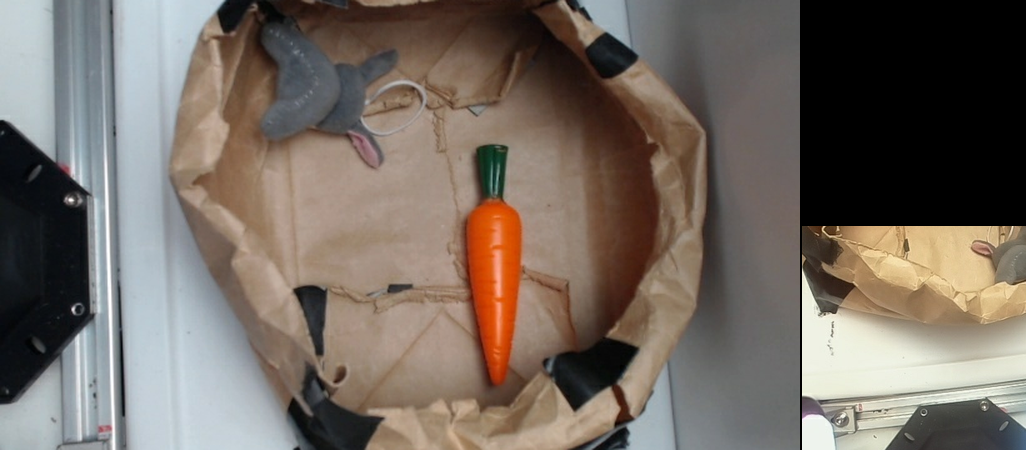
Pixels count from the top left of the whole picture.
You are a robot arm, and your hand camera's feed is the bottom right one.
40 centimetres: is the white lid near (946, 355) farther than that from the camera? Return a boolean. False
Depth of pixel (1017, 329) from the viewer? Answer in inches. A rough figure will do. 12 inches
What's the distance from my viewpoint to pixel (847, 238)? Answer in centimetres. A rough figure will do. 30 centimetres
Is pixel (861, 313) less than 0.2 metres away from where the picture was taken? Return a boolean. False
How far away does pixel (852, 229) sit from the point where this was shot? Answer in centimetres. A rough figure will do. 30 centimetres
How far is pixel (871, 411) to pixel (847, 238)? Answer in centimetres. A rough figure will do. 19 centimetres
